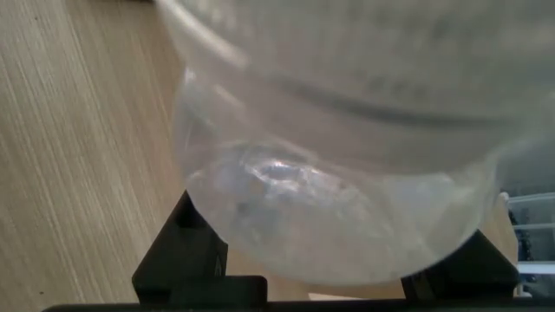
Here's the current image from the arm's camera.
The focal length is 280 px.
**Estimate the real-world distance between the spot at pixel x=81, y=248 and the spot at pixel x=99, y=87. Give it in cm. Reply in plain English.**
Taking depth into account, the spot at pixel x=81, y=248 and the spot at pixel x=99, y=87 are 18.0 centimetres apart.

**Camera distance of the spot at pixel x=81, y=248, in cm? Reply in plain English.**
From where the picture was taken, the spot at pixel x=81, y=248 is about 28.5 centimetres away.

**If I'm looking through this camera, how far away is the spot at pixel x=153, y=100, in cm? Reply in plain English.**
Seen from the camera, the spot at pixel x=153, y=100 lies at a depth of 37.6 centimetres.

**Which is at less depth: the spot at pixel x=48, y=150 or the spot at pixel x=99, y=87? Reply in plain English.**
When the spot at pixel x=48, y=150 and the spot at pixel x=99, y=87 are compared by distance to the camera, the closer is the spot at pixel x=48, y=150.

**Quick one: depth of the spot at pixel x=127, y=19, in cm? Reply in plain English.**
From the viewpoint of this photo, the spot at pixel x=127, y=19 is 37.7 centimetres away.

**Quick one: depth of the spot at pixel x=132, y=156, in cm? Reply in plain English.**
The camera is separated from the spot at pixel x=132, y=156 by 33.9 centimetres.

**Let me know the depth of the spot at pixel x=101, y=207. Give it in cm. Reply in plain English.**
Seen from the camera, the spot at pixel x=101, y=207 lies at a depth of 30.4 centimetres.

